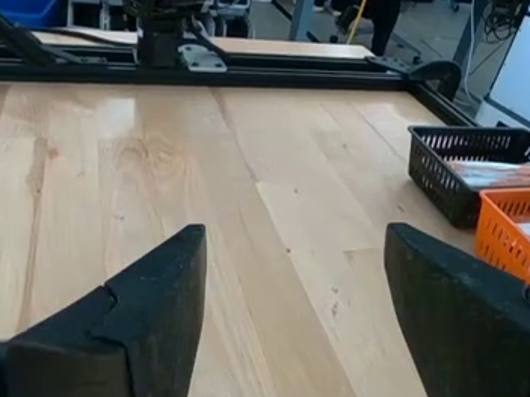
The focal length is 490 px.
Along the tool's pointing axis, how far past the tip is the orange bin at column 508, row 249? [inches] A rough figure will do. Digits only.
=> 9
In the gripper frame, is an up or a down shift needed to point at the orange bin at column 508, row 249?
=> down
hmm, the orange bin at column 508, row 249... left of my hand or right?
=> right
